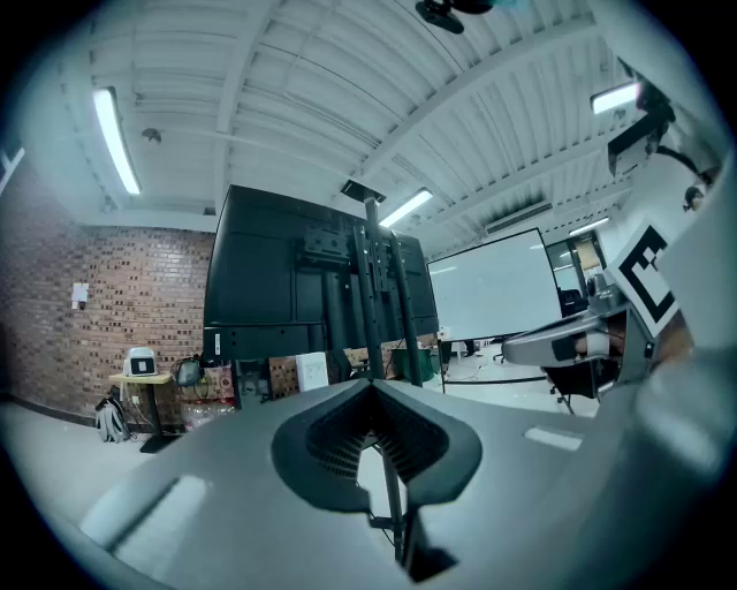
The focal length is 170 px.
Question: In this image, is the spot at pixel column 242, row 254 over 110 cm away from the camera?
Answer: No

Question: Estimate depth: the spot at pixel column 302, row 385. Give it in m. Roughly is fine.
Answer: 1.87 m

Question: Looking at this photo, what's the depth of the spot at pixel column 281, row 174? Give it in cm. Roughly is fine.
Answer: 170 cm

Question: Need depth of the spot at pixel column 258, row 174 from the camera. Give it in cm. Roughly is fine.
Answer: 160 cm

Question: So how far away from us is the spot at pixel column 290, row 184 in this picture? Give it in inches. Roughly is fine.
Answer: 74 in

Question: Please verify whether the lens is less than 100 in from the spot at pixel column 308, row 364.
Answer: Yes

